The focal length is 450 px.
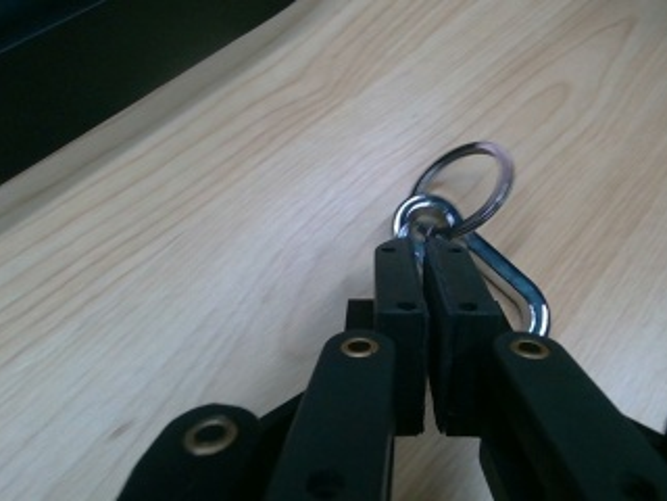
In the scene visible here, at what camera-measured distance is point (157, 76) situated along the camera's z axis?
144mm

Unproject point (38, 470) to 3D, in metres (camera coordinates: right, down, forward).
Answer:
(-0.060, 0.045, 0.098)

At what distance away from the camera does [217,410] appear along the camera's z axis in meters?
0.062

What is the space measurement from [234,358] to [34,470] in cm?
4.5

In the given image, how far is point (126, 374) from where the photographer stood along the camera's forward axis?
0.349ft

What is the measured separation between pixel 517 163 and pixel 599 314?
49 millimetres

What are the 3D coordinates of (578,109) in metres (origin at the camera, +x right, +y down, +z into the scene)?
(0.079, -0.045, 0.139)

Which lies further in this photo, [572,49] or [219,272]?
[572,49]

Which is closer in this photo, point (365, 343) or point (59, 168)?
point (365, 343)

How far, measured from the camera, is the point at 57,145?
135 millimetres

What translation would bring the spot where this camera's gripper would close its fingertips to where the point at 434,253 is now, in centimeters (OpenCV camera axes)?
(0.0, -0.7, -2.4)

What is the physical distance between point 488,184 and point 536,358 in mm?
73

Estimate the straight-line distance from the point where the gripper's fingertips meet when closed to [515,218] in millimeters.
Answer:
36

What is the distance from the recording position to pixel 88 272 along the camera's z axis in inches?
4.67

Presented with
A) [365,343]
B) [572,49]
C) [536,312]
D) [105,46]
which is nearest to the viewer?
[365,343]

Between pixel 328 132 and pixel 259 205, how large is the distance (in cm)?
3.2

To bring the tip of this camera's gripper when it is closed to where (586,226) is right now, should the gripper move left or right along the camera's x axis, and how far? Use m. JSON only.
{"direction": "right", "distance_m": 0.050}

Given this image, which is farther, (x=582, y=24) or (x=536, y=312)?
(x=582, y=24)

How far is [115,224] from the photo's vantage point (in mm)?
125

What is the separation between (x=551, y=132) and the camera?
135 millimetres

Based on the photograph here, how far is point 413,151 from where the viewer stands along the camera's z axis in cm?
13.3

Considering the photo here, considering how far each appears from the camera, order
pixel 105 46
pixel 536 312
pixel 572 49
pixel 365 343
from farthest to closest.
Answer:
pixel 572 49, pixel 105 46, pixel 536 312, pixel 365 343

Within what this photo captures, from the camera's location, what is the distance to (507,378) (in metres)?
0.061

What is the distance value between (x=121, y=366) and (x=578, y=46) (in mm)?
173

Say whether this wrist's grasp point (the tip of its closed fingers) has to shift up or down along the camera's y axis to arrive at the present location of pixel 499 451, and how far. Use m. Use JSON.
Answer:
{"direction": "down", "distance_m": 0.023}

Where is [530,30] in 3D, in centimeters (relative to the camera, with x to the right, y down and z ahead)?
(7.1, -7.9, 15.7)

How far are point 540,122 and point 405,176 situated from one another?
0.049 m
